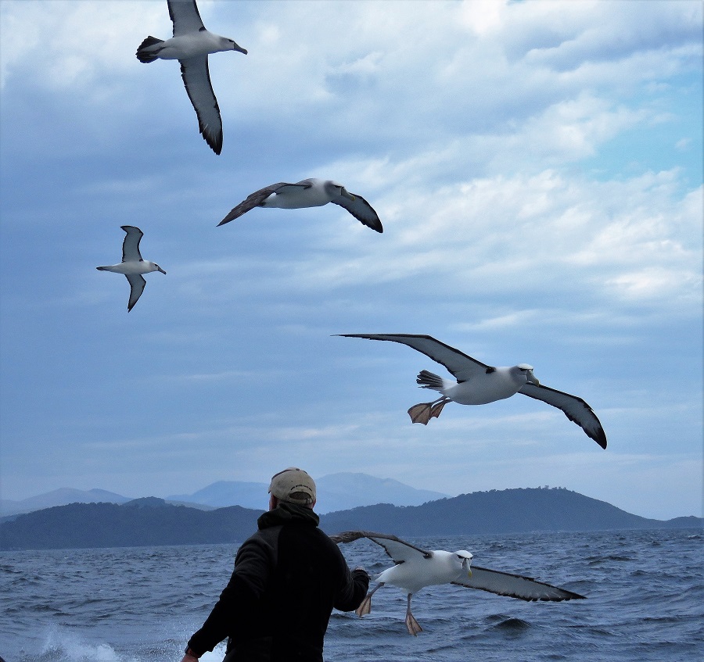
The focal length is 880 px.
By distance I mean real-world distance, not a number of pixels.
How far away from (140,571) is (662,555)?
1181 inches

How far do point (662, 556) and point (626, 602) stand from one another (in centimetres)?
2390

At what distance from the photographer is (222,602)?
162 inches

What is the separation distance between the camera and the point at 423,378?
12.1m

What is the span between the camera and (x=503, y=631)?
57.8 feet

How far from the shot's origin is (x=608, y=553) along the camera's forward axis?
47.3 m

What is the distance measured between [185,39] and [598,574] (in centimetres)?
2317

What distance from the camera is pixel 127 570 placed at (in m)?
55.9

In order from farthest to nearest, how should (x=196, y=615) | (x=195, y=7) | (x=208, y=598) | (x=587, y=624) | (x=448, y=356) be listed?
(x=208, y=598), (x=196, y=615), (x=587, y=624), (x=195, y=7), (x=448, y=356)

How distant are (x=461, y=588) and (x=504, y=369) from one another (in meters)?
18.2

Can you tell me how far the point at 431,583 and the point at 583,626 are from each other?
969cm

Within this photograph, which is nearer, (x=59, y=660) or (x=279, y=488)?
(x=279, y=488)

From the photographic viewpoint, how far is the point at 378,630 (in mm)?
18766

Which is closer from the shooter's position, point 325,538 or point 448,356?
point 325,538

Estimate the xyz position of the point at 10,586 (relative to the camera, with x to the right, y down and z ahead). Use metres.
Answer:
(-14.31, 10.72, 36.84)

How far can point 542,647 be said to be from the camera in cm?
1602

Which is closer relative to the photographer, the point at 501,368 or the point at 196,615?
the point at 501,368

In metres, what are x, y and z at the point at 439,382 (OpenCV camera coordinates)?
(1.19, 0.71, 12.04)

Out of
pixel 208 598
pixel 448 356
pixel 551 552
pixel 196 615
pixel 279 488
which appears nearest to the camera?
pixel 279 488

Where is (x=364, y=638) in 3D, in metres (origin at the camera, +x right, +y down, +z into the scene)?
(0.26, 6.24, 17.78)

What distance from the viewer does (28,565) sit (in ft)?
233

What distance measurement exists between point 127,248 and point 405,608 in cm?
1315

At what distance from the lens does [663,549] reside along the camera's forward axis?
5228 cm
